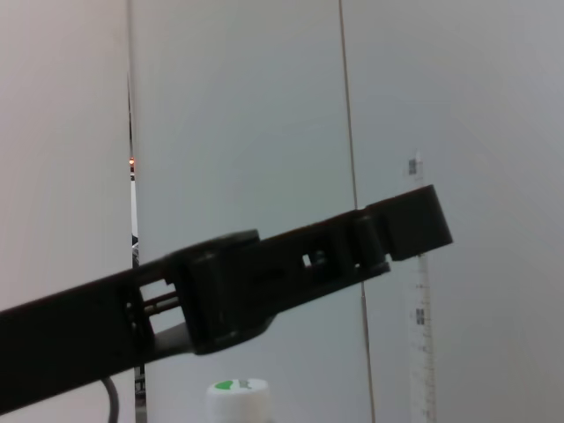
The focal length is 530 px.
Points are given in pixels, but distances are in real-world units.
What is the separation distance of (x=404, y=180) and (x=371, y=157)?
4.2 centimetres

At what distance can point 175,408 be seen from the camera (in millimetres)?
723

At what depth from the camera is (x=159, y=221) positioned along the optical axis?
2.444 ft

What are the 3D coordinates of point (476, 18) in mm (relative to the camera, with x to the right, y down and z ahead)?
(152, -158, 436)

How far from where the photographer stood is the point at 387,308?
0.492 meters

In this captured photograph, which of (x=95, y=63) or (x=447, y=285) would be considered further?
(x=95, y=63)

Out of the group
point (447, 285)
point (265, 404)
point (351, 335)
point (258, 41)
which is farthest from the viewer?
point (258, 41)

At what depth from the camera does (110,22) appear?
2.554 ft

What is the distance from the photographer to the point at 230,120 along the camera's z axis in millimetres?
643

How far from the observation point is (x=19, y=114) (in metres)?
0.682

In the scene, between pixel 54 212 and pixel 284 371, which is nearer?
pixel 284 371

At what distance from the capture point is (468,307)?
17.29 inches

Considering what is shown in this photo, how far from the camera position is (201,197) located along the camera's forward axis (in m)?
0.682

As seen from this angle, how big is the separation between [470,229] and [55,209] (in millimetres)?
525

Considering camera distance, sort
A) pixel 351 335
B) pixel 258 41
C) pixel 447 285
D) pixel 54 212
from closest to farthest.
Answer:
pixel 447 285
pixel 351 335
pixel 258 41
pixel 54 212

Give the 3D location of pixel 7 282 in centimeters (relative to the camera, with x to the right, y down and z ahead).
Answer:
(-34.2, 8.5, 65.8)

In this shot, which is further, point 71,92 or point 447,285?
point 71,92

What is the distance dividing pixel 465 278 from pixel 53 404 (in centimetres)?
54.1

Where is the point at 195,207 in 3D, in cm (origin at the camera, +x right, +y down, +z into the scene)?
(-12.0, -0.7, 69.0)

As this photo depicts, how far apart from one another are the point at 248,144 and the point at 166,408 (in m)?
0.387

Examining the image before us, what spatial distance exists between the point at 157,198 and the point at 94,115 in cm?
14.5

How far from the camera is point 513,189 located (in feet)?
1.361

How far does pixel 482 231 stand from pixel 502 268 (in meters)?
0.033
